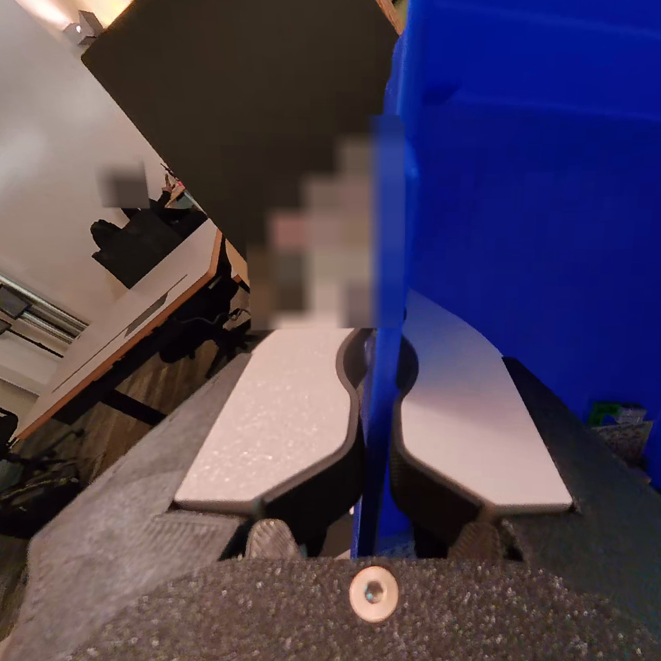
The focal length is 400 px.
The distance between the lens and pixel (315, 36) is 41 centimeters.
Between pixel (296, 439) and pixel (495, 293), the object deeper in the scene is pixel (495, 293).
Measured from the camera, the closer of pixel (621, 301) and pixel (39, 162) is pixel (621, 301).
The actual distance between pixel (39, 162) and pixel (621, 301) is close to 503 centimeters.
